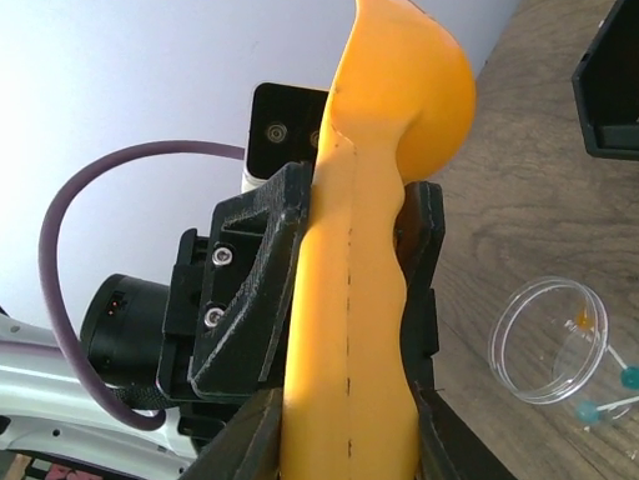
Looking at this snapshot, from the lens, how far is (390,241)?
10.7cm

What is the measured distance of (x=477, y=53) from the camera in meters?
0.769

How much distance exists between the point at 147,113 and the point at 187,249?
0.566 m

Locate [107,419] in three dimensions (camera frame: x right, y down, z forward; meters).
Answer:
(-0.139, 0.118, 0.323)

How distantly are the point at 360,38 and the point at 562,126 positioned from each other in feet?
1.350

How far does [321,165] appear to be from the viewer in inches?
4.71

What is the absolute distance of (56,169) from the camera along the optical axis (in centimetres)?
68.7

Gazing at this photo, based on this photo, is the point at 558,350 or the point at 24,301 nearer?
the point at 558,350

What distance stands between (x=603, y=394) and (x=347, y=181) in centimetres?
29.4

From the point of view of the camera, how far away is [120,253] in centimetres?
73.0

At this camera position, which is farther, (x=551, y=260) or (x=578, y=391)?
(x=551, y=260)

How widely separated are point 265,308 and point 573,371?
30.1 cm

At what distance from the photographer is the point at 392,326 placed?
0.094 metres

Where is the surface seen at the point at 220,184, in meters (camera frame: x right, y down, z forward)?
(-0.148, -0.083, 0.735)

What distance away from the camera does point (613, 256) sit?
356 mm

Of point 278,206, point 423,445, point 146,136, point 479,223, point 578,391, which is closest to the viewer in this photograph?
point 423,445

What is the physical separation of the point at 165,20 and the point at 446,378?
1.918 ft

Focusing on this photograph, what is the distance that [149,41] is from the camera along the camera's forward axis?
0.673 m

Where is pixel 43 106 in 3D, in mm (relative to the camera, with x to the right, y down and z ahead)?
(-373, -179, 665)

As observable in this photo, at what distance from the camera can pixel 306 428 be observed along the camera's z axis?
0.082m

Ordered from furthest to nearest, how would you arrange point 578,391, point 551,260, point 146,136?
point 146,136, point 551,260, point 578,391

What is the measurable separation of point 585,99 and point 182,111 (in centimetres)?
52.9

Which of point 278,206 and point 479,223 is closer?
point 278,206
